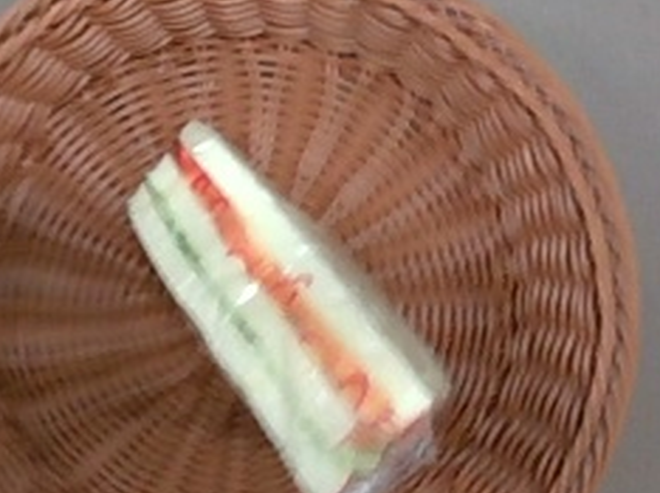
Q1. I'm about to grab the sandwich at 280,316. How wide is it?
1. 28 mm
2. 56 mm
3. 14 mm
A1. 2

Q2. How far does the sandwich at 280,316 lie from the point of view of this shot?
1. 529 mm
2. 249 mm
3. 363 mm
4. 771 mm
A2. 3

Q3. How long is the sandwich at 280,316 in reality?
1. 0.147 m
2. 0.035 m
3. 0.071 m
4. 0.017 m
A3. 1

